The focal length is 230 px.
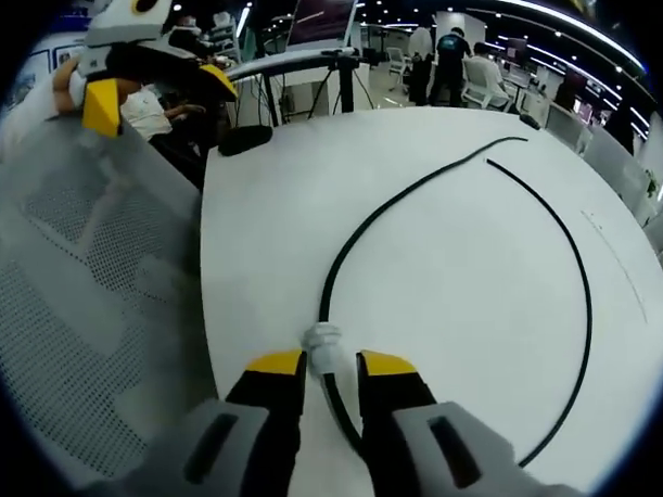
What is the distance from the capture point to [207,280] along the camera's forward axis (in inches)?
7.33

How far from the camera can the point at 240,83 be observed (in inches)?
46.92

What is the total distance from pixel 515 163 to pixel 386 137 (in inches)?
10.34

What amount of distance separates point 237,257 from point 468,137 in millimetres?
468

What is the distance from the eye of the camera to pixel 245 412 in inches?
2.17

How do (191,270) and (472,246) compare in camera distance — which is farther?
(191,270)

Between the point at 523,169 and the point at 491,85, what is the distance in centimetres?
253.0

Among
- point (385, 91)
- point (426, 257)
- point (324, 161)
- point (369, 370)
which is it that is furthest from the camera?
point (385, 91)

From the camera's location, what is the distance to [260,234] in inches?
8.58

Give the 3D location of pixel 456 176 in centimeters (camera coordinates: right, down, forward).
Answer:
(17.0, -10.0, 27.0)

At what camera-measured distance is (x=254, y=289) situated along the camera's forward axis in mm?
178

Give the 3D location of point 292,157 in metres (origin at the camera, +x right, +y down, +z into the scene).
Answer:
(-0.058, -0.133, 0.315)

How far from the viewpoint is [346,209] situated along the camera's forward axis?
0.23 metres

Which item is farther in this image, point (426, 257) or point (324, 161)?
point (324, 161)

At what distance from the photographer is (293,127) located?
0.40 metres

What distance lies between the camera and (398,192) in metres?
0.25

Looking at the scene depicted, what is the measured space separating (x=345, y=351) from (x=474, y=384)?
0.10 meters

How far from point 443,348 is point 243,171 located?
32.2cm

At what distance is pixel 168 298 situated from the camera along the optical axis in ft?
0.58

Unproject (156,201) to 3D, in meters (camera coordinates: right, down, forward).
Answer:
(-0.206, -0.056, 0.209)

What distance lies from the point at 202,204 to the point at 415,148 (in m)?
0.32

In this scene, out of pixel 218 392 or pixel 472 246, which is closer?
pixel 218 392

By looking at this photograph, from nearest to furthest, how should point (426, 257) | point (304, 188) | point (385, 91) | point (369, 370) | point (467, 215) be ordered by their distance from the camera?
1. point (369, 370)
2. point (426, 257)
3. point (467, 215)
4. point (304, 188)
5. point (385, 91)
